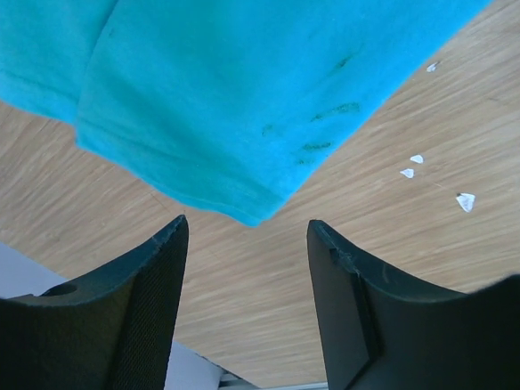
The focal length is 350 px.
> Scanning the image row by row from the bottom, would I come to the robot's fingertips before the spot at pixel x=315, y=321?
Nope.
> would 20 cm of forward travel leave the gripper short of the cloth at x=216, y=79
nope
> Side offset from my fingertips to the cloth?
That's 1.6 cm left.
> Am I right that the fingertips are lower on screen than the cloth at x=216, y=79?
Yep.
